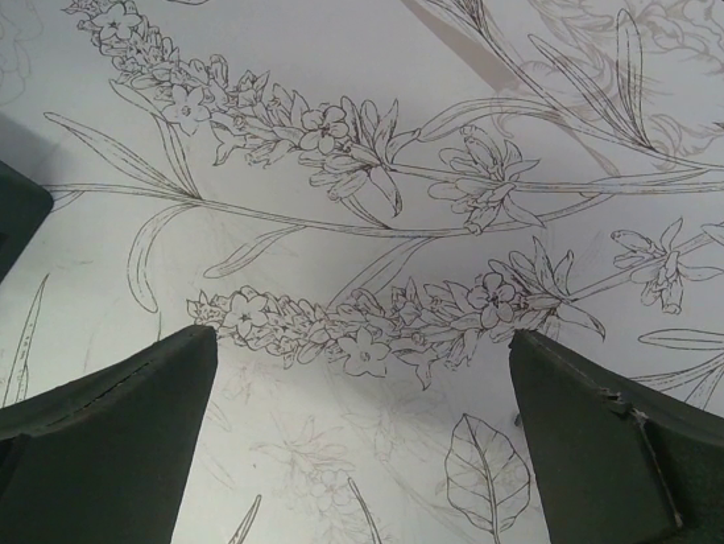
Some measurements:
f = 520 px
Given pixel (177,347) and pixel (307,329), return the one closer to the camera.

pixel (177,347)

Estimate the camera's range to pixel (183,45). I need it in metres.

about 0.232m

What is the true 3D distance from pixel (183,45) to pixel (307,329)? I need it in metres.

about 0.138m

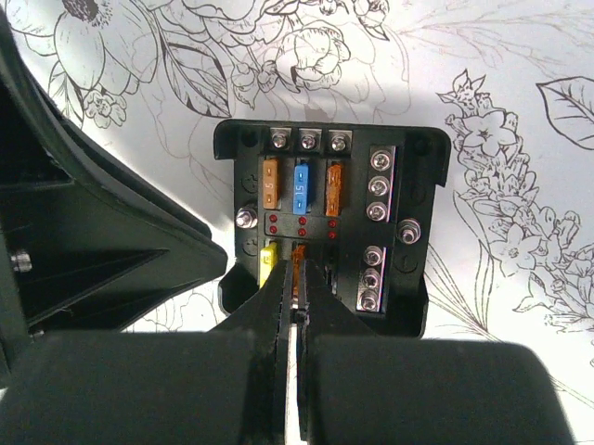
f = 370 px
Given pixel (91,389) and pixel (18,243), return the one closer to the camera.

pixel (91,389)

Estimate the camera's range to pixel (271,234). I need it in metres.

about 0.156m

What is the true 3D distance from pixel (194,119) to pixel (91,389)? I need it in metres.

about 0.163m

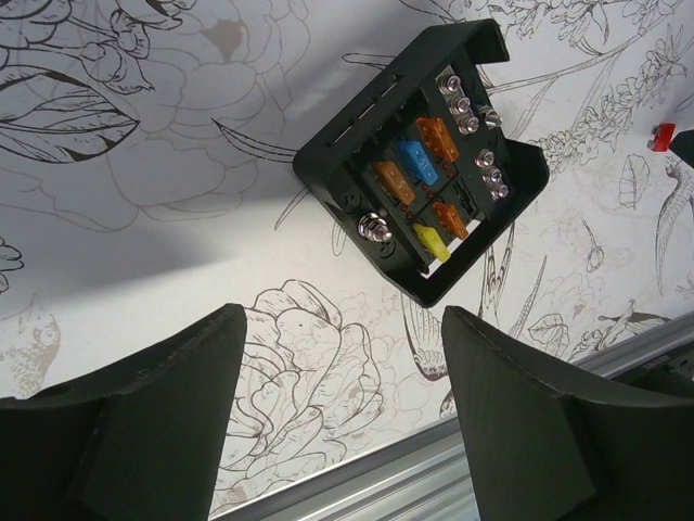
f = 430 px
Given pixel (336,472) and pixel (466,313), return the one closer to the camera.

pixel (466,313)

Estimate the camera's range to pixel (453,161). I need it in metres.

about 0.177m

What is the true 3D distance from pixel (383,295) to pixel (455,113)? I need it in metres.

about 0.096m

